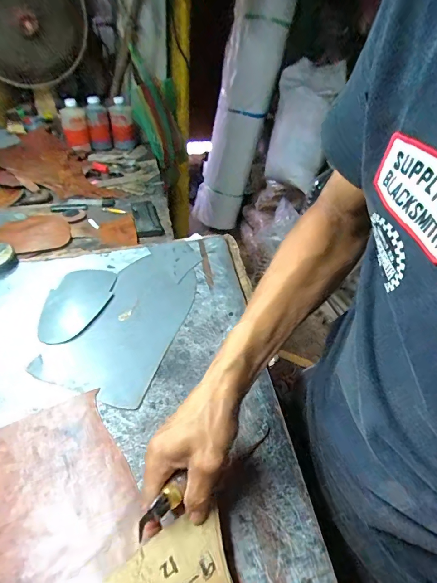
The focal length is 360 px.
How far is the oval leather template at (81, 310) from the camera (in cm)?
57.7
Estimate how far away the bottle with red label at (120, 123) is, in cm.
119.4
